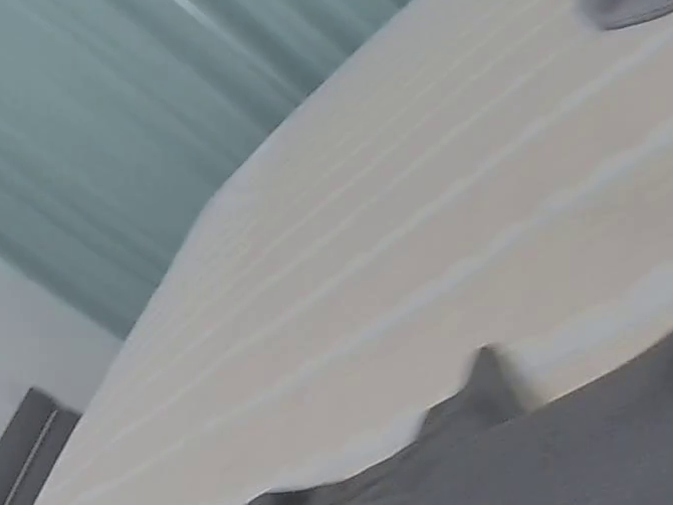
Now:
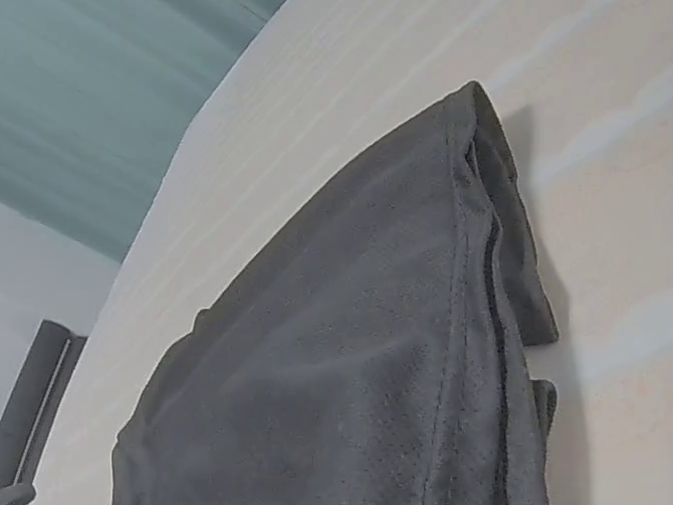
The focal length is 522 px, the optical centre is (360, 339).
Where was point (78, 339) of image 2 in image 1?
[68, 414]
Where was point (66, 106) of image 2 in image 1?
[81, 168]
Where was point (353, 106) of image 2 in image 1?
[496, 204]
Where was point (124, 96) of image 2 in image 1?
[142, 164]
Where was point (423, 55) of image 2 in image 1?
[625, 147]
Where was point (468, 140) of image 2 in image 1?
moved
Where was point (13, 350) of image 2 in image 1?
out of view
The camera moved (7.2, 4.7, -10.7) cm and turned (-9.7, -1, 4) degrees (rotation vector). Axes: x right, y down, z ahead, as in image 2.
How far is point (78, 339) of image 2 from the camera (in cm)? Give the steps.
Same point in image 1: (68, 414)
Lens distortion: too large to triangulate
Depth by eye ≈ 238.8 cm
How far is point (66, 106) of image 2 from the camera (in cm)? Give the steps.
Same point in image 1: (81, 168)
Lens distortion: too large to triangulate
Depth by eye ≈ 180.2 cm
